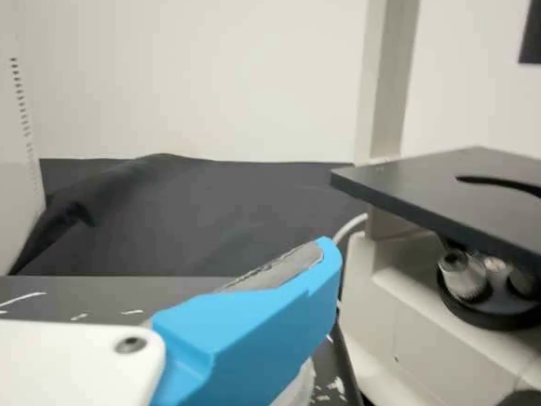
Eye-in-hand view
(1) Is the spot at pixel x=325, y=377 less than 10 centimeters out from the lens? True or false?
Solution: false
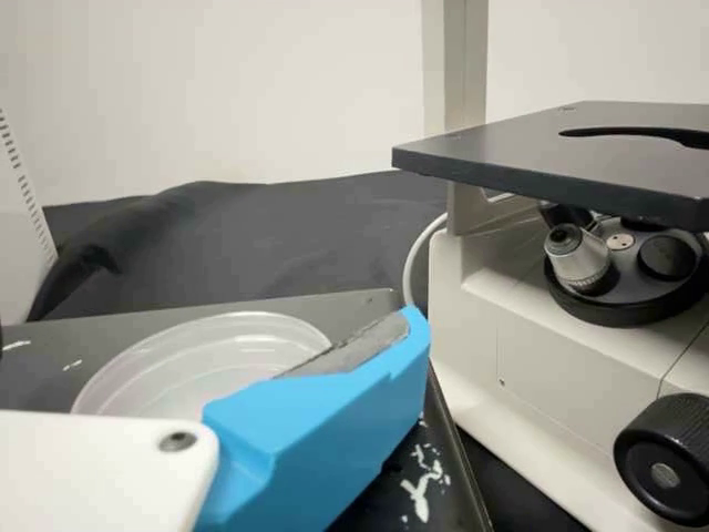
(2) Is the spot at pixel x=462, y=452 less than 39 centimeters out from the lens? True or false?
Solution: true
